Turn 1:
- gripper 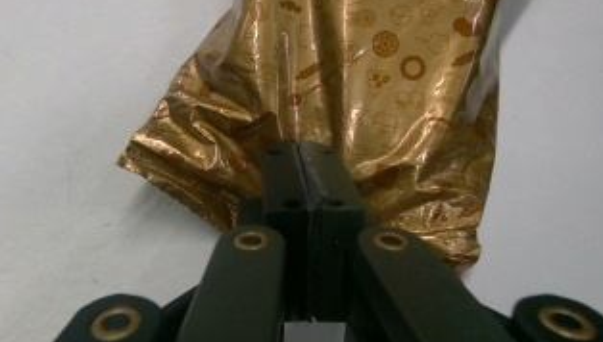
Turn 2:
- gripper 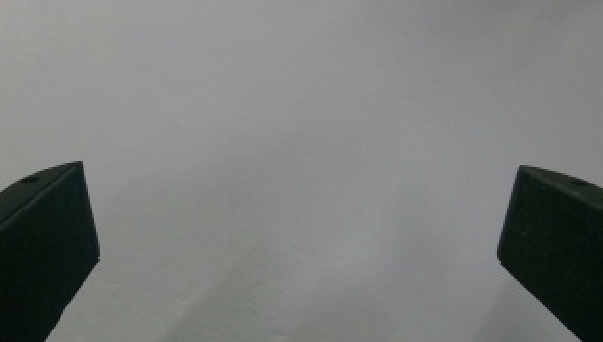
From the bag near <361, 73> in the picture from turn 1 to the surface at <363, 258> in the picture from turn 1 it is 2.1in.
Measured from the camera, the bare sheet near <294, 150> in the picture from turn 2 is 6.5in away.
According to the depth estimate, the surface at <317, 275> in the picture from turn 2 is 5.3in from the camera.
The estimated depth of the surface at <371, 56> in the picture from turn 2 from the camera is 7.9in.
